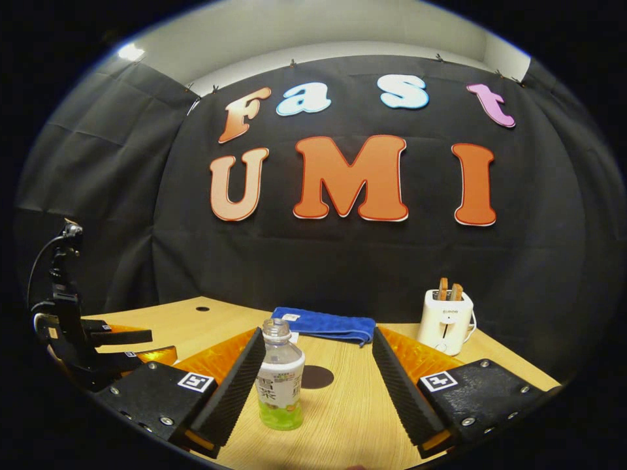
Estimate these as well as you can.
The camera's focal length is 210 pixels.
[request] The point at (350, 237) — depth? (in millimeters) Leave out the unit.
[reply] 647
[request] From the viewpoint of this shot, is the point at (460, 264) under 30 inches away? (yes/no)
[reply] yes
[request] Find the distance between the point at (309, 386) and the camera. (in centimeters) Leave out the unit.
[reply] 30.1
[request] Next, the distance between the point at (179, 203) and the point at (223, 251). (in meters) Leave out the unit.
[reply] 0.438
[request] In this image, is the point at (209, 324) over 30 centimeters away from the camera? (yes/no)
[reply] yes
